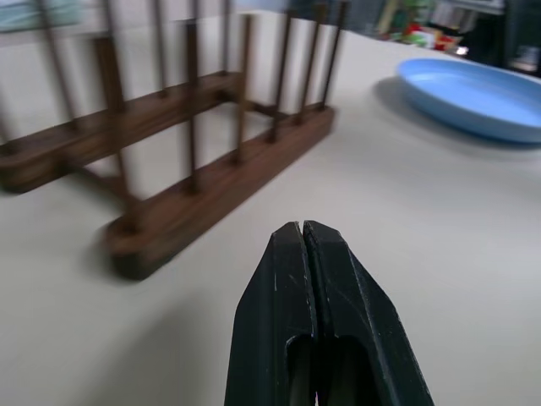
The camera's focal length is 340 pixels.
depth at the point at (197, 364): 117mm
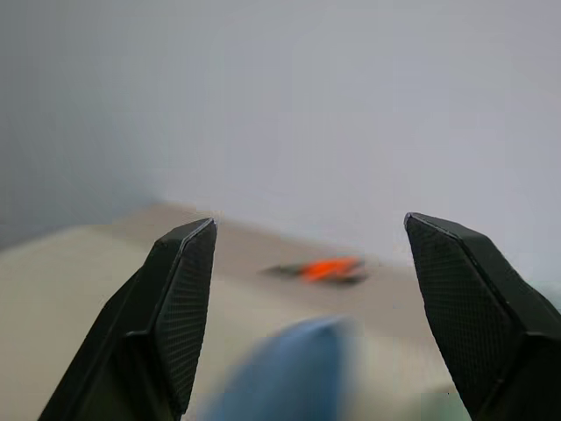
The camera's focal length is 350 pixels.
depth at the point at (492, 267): 67mm
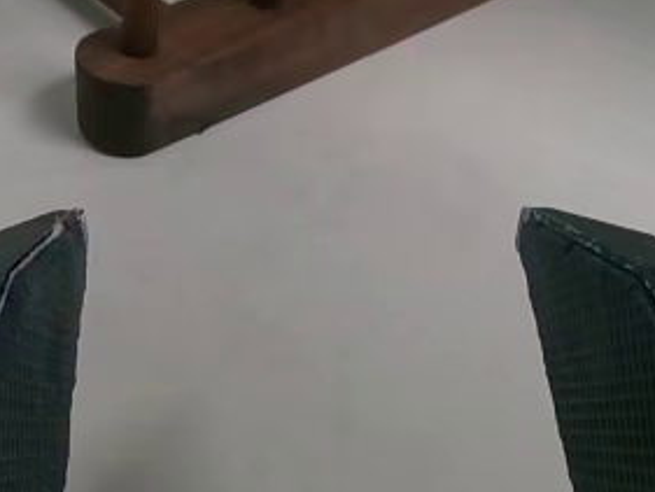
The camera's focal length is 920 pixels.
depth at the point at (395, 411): 155mm
